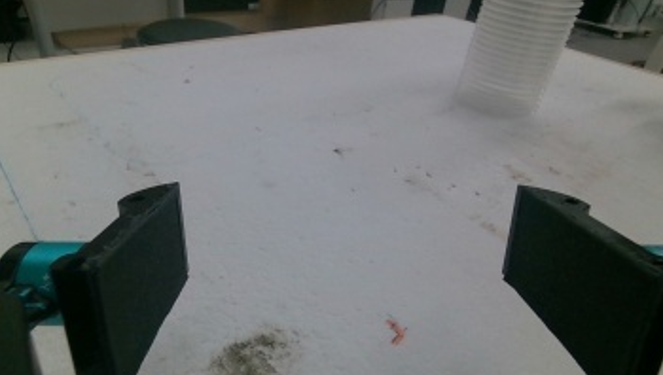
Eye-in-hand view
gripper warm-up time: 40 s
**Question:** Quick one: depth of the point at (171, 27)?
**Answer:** 118.6 cm

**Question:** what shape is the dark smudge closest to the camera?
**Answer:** It's an irregular, roughly rounded blotch with fuzzy edges.

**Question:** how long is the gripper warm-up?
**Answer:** 40 s

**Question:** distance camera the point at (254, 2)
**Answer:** 270.4 cm

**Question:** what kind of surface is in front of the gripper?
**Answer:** It's a white tabletop with scattered stains and marks.

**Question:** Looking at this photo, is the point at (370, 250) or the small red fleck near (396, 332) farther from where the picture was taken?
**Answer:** the point at (370, 250)

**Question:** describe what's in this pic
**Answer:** Two black gripper fingers are open over a stained white table, with a stack of translucent plastic cups toward the back right.

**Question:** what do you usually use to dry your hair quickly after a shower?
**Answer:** A hair dryer

